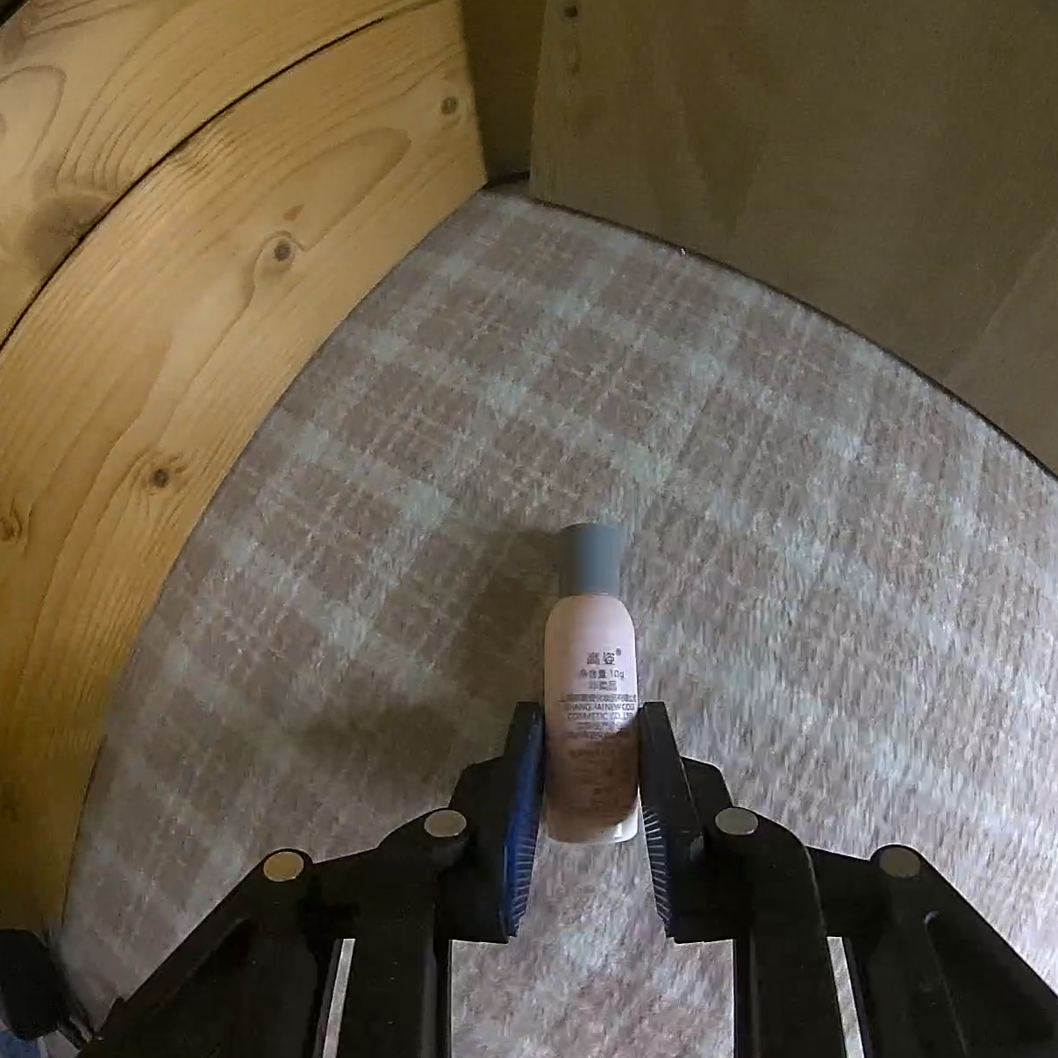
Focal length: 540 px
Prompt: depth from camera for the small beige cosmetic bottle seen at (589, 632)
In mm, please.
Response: Roughly 112mm.

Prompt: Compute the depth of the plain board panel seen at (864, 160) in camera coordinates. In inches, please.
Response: Roughly 3.9in.

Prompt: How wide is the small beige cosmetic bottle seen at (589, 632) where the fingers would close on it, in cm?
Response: Roughly 2.0cm.

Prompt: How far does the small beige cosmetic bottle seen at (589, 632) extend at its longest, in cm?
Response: Roughly 7.0cm.

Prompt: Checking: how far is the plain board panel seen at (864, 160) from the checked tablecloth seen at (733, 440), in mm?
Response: Roughly 91mm.

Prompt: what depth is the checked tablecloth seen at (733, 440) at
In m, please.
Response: Roughly 0.134m.

